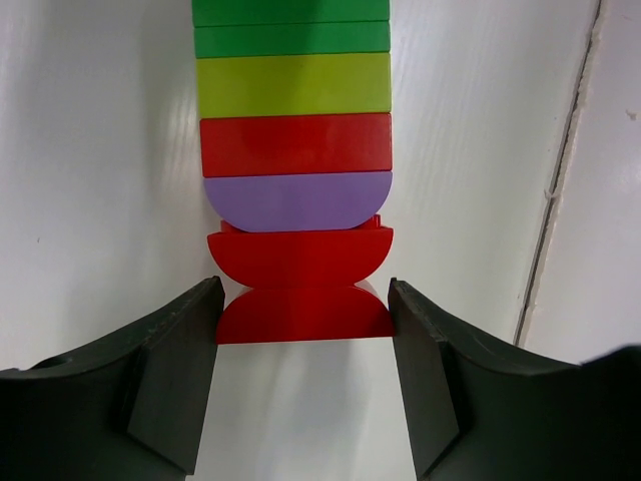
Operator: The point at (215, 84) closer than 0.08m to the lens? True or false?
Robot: False.
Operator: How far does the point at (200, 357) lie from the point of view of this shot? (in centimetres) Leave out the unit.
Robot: 11.9
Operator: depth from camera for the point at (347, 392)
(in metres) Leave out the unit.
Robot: 0.202
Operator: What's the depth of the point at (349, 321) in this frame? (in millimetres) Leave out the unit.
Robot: 137
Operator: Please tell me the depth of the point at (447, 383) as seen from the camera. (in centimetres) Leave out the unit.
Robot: 8.0
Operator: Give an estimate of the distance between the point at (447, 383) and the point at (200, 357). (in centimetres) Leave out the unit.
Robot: 7.4
